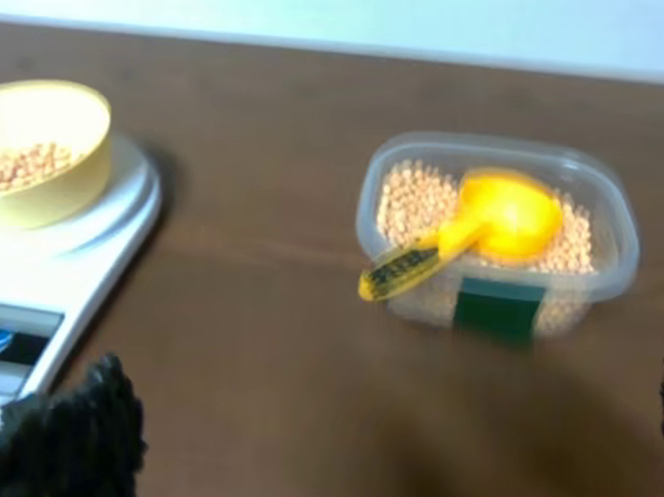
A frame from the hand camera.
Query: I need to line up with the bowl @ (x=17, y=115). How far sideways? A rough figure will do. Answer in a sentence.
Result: The lateral shift required before the jaws line up with the bowl @ (x=17, y=115) is 10 in left.
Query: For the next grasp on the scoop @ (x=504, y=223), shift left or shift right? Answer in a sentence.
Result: Aligning the TCP with the scoop @ (x=504, y=223) requires a shift to the right.
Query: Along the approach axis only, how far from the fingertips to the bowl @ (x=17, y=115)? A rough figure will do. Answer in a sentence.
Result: The approach-axis offset between the TCP and the bowl @ (x=17, y=115) is 11 in.
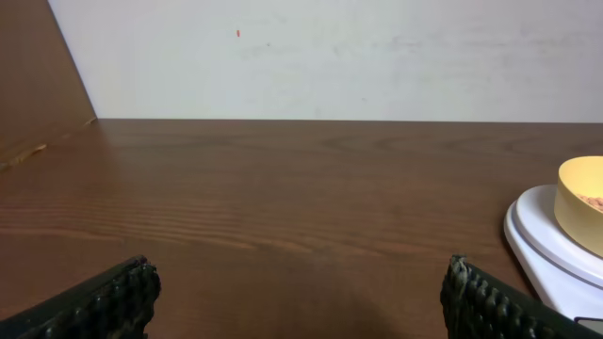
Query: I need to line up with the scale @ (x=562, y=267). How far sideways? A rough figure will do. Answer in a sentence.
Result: The lateral shift required before the jaws line up with the scale is 9 in right.
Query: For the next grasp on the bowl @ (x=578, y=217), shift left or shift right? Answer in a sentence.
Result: Aligning the TCP with the bowl requires a shift to the right.
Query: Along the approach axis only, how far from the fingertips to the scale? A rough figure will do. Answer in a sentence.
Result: The approach-axis offset between the TCP and the scale is 5 in.
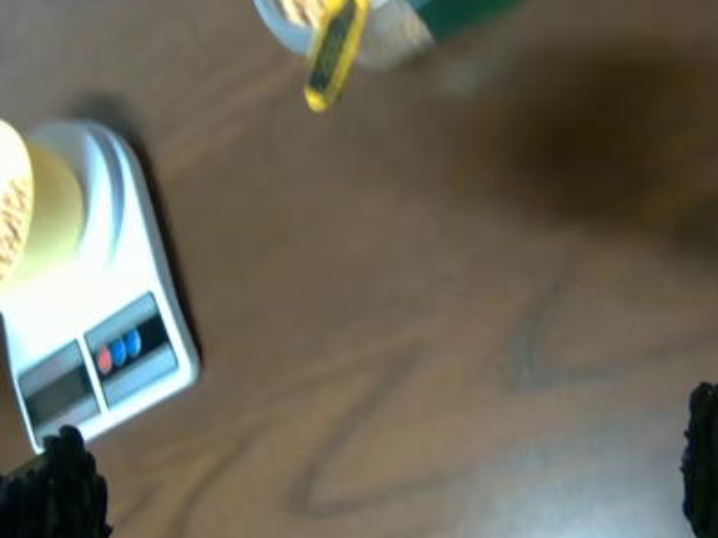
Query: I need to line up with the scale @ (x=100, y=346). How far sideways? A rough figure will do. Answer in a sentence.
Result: The lateral shift required before the jaws line up with the scale is 7 in left.
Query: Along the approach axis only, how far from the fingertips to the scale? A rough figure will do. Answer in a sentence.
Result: The approach-axis offset between the TCP and the scale is 10 in.
